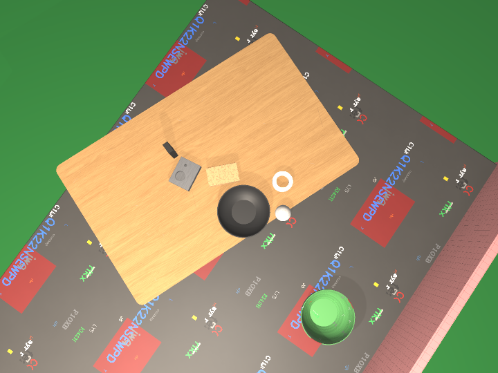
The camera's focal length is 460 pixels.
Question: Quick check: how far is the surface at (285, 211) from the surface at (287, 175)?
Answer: 0.09 m

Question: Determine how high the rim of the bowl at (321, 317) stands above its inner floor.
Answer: 0.06 m

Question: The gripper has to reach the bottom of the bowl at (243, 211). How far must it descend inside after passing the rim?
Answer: 0.04 m

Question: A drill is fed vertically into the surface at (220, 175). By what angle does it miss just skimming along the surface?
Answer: 90 degrees

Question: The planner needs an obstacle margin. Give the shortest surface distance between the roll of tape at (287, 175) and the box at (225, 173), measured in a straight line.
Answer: 0.08 m

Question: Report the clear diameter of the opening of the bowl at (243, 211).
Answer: 0.12 m

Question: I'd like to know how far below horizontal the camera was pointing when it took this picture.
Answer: 84 degrees

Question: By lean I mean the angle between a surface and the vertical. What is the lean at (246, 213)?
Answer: 90 degrees

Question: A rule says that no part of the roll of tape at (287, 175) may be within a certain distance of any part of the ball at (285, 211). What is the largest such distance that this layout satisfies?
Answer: 0.03 m

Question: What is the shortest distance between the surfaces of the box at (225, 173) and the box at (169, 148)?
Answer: 0.08 m

